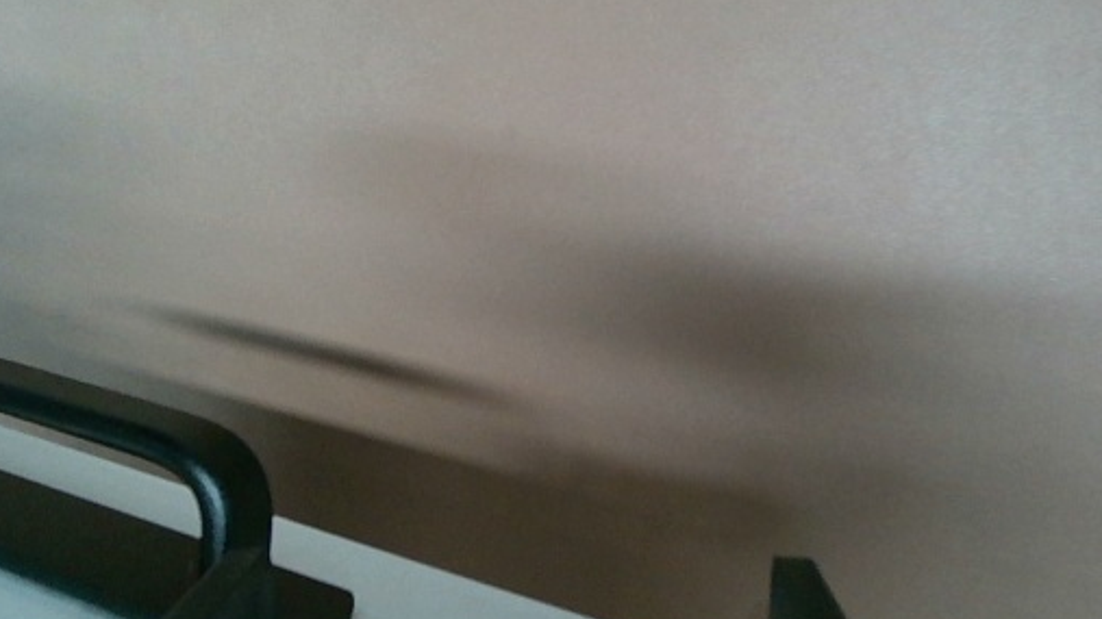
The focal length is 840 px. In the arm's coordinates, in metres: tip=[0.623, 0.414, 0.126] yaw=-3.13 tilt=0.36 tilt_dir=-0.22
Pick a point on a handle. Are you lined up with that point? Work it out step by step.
Handle: pixel (124, 420)
Where the gripper would land: (684, 429)
Offset right in the picture ≈ -0.078 m
Offset up in the picture ≈ 0.031 m
Picture right, in the arm's axes = (cos(yaw), sin(yaw)) = (cos(-3.13), sin(-3.13)) = (-1.000, -0.012)
Picture up, in the arm's axes = (-sin(yaw), cos(yaw)) = (0.012, -1.000)
Move = offset right × picture right + offset up × picture up = -0.078 × (-1.000, -0.012) + 0.031 × (0.012, -1.000) = (0.078, -0.030) m
Goal = tip + move = (0.623, 0.414) + (0.078, -0.030) = (0.701, 0.384) m
Distance to move = √(0.078² + (-0.030)²) = 0.084 m
Lined up (within 0.02 m)? 0.084 ≥ 0.02, so no
